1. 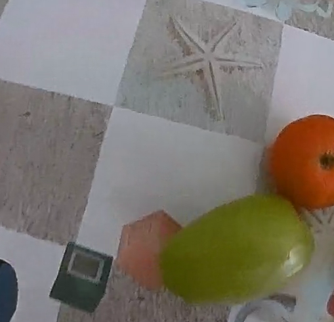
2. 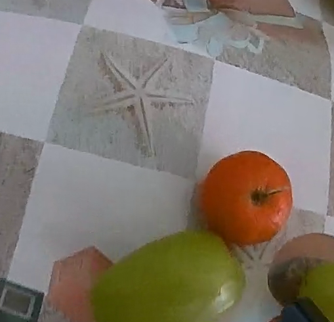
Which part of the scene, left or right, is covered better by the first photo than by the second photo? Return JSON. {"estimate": "left"}
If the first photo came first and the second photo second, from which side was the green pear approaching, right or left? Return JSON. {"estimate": "right"}
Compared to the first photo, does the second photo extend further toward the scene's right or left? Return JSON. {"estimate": "right"}
